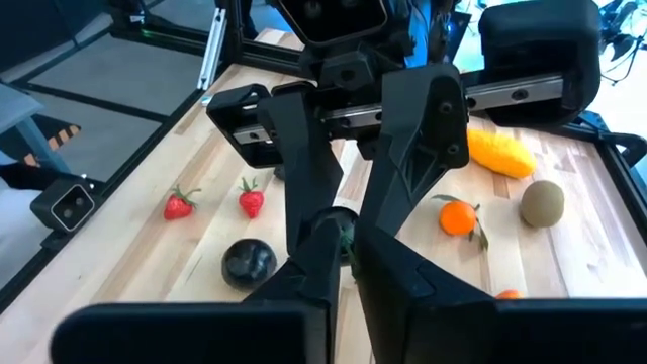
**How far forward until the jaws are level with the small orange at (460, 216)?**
About 283 mm

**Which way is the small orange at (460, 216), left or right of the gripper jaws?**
Right

